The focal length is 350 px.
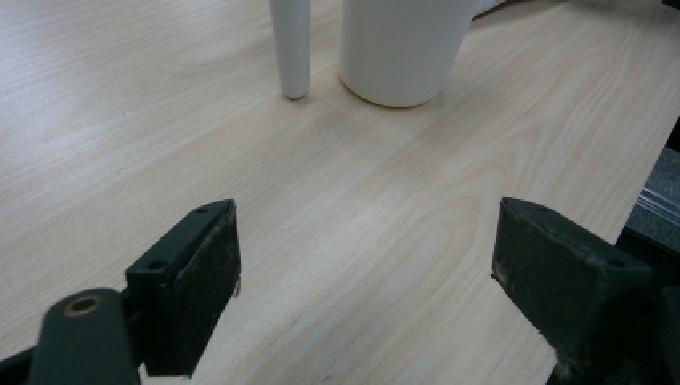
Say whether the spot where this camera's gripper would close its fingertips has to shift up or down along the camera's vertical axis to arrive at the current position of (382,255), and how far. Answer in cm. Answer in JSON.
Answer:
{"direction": "down", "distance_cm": 2.2}

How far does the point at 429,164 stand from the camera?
189 mm

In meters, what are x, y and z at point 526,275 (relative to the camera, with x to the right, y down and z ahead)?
(0.045, 0.020, 0.083)

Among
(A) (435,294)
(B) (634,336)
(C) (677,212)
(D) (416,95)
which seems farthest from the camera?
(C) (677,212)

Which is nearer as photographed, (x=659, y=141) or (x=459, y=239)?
(x=459, y=239)

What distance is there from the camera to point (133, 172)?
16.9 centimetres

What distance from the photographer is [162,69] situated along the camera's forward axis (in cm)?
22.1

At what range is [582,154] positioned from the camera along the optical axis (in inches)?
8.09

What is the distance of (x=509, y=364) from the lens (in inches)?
5.10

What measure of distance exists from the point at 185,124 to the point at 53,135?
0.07 meters

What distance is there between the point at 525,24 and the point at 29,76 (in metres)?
0.38

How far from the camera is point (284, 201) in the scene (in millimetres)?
167

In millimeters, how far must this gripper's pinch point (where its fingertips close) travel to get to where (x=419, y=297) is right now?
53

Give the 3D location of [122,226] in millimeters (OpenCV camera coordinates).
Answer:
(-94, 15, 151)

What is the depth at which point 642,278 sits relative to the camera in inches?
2.40

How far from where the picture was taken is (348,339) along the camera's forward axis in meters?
0.13

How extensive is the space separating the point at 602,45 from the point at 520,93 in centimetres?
12.9

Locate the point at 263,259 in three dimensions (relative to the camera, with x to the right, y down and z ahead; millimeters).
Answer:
(-32, 29, 148)

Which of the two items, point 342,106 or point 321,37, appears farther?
point 321,37

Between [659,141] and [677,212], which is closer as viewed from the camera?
[659,141]

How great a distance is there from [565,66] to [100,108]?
324mm

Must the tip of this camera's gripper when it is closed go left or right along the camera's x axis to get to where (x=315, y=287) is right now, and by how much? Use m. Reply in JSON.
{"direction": "left", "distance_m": 0.020}

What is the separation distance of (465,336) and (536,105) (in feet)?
0.57

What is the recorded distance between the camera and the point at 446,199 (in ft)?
0.57

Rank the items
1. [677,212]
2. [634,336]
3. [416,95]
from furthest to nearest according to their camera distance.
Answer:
[677,212], [416,95], [634,336]

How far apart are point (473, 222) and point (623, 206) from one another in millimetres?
87

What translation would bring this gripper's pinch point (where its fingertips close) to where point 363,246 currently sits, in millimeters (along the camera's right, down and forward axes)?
(0, 18, 43)
